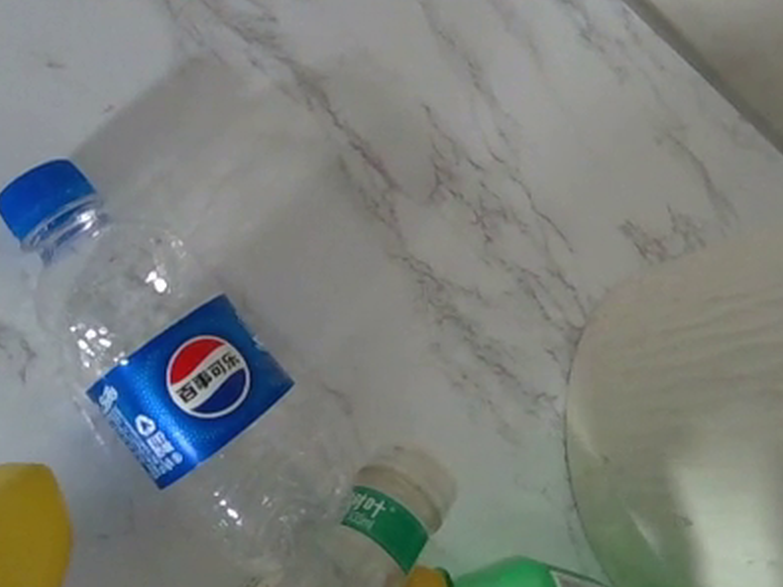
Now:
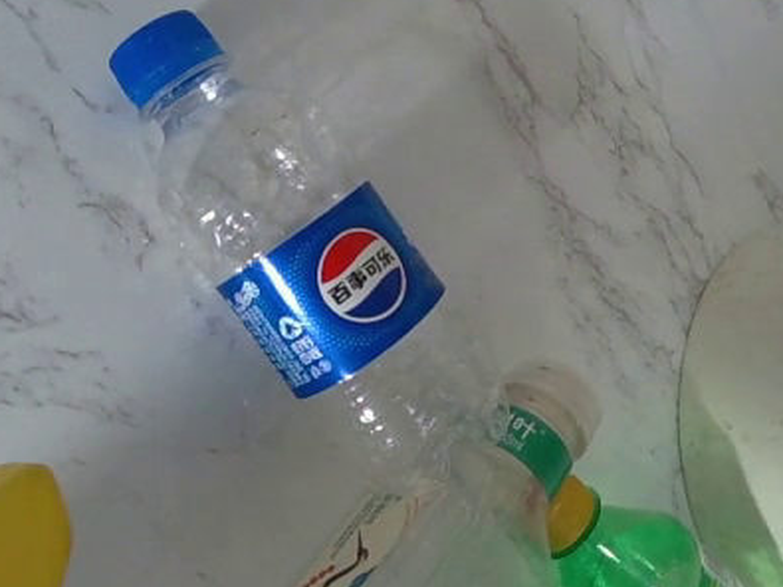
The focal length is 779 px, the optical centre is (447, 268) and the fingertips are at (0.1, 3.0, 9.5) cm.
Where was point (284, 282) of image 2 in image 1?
[138, 386]
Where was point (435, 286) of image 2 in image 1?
[281, 382]
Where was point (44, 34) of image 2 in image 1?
out of view
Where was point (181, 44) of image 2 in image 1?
[54, 188]
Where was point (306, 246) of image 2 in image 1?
[156, 354]
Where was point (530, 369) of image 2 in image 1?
[386, 450]
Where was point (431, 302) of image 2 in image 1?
[275, 396]
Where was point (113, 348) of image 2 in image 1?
[1, 455]
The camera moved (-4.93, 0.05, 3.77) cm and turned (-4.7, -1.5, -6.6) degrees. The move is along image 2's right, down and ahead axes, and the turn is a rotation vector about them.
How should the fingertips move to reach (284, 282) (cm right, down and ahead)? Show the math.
Same point in image 1: (138, 386)
Lens distortion: small
Corrected for the turn = (138, 386) rotated by (4.7, 1.5, 6.6) degrees = (156, 286)
Disparity in x = 156 - 284 = -128 px
Pixels from centre = 156 - 447 = -291 px
Depth = (focal length * move right - pixels from centre * move ahead) / disparity = (779 * (-4.93) - (-291) * 3.77) / (-128) = (-3840.47 - (-1097.07)) / (-128) = -2743.4 / (-128) = 21.4 cm
Right of the camera = (x - centre x) * depth / focal length = (284 - 447) * 21.4 / 779 = -4.5 cm
Down from the camera = (y - centre y) * depth / focal length = (282 - 268) * 21.4 / 779 = 0.4 cm
From the fingertips = (right, down, depth) - fingertips = (-4.5, 0.4, 21.4) - (0.1, 3.0, 9.5) = (-4.6, -2.6, 11.9) cm
Between the fingers? no
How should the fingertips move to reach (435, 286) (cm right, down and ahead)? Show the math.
Same point in image 1: (281, 382)
Lens distortion: small
Corrected for the turn = (281, 382) rotated by (4.7, 1.5, 6.6) degrees = (295, 299)
Disparity in x = 295 - 435 = -140 px
Pixels from centre = 295 - 447 = -152 px
Depth = (focal length * move right - pixels from centre * move ahead) / disparity = (779 * (-4.93) - (-152) * 3.77) / (-140) = (-3840.47 - (-573.04)) / (-140) = -3267.43 / (-140) = 23.3 cm
Right of the camera = (x - centre x) * depth / focal length = (435 - 447) * 23.3 / 779 = -0.4 cm
Down from the camera = (y - centre y) * depth / focal length = (286 - 268) * 23.3 / 779 = 0.5 cm
From the fingertips = (right, down, depth) - fingertips = (-0.4, 0.5, 23.3) - (0.1, 3.0, 9.5) = (-0.5, -2.5, 13.8) cm
Between the fingers? no
